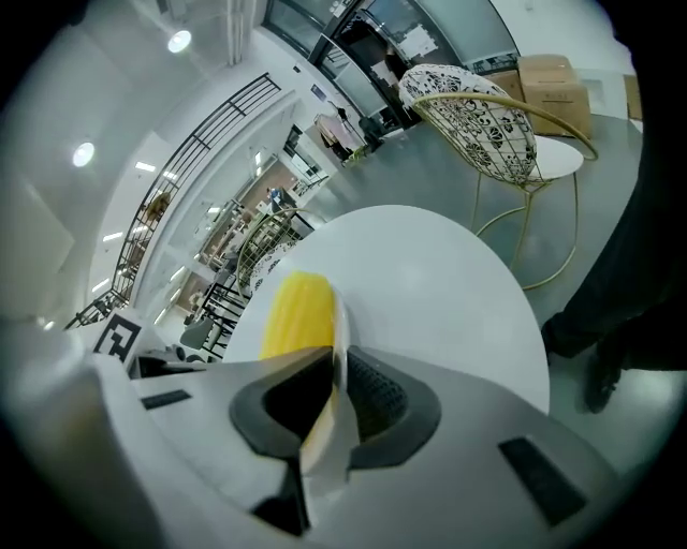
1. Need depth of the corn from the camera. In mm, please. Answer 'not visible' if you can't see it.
116
